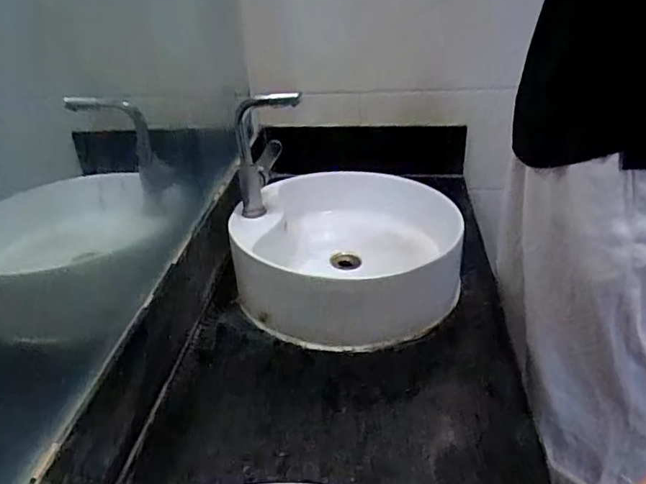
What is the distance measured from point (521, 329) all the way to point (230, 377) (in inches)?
22.77

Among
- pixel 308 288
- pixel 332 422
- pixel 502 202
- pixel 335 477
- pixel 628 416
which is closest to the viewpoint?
pixel 335 477

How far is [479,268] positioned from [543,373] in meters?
0.290

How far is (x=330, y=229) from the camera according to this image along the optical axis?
117.6 cm

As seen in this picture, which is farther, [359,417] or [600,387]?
[600,387]

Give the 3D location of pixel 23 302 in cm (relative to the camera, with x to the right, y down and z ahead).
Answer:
(-53.5, 10.8, 100.0)

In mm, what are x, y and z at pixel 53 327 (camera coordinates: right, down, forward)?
(-493, 157, 1024)

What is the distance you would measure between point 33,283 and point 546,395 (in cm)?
98.1

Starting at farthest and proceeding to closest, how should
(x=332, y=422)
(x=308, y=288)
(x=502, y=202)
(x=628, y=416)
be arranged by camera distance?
(x=502, y=202)
(x=628, y=416)
(x=308, y=288)
(x=332, y=422)

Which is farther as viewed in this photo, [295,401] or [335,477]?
[295,401]

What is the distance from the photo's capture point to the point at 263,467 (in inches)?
30.21

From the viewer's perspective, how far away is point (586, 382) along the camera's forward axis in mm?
1015

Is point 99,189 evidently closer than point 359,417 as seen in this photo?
No

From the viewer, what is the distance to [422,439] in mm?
798

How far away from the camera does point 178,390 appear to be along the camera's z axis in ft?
2.899

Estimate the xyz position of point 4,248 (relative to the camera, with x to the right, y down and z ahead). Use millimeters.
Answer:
(-763, 16, 1343)

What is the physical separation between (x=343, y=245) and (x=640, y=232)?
0.544 m

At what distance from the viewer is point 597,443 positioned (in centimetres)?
109.5

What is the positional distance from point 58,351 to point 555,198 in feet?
3.040

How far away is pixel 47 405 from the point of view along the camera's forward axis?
1.101 metres

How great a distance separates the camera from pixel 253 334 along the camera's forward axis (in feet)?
3.295

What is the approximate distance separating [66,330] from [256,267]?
377 millimetres

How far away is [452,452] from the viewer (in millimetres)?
771
